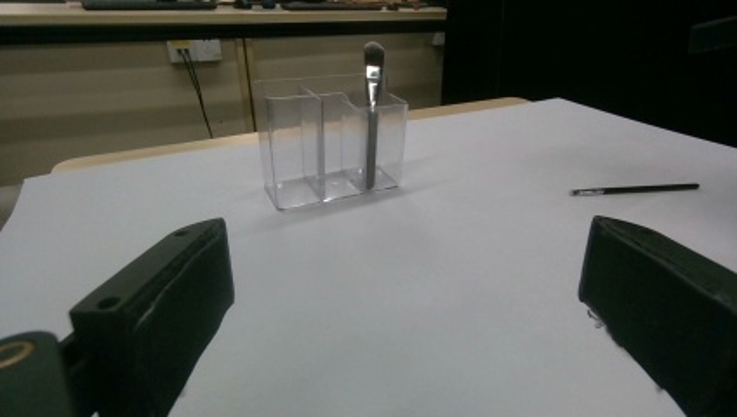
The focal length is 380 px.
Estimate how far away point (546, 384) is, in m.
0.198
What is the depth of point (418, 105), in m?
1.972
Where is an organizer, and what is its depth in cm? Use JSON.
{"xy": [313, 113], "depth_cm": 30.3}
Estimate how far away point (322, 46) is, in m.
1.566
